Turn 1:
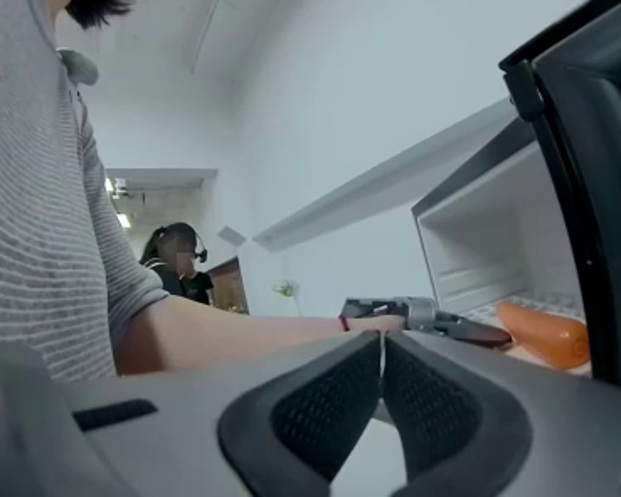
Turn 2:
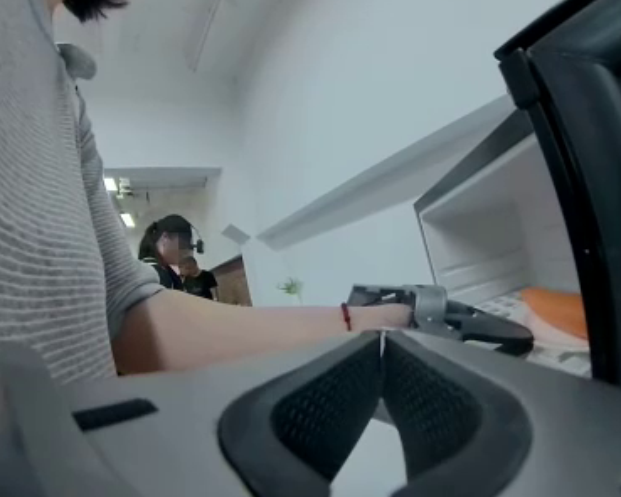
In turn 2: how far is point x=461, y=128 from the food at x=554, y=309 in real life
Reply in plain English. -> About 69.9 cm apart.
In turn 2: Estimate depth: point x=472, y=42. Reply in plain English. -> Roughly 49.7 cm from the viewpoint.
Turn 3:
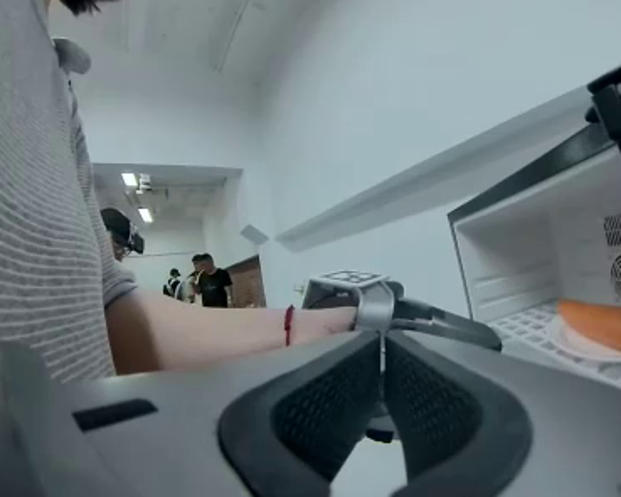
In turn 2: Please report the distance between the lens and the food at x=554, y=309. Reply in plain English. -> Its depth is about 19.9 cm.
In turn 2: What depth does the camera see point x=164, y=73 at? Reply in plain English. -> About 208.7 cm.
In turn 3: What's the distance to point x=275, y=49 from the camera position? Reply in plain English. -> It's roughly 200.2 cm from the lens.
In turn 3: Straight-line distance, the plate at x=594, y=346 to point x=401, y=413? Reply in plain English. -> That's roughly 27.4 cm.
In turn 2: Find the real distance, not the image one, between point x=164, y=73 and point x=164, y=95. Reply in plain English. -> They're about 26.2 cm apart.
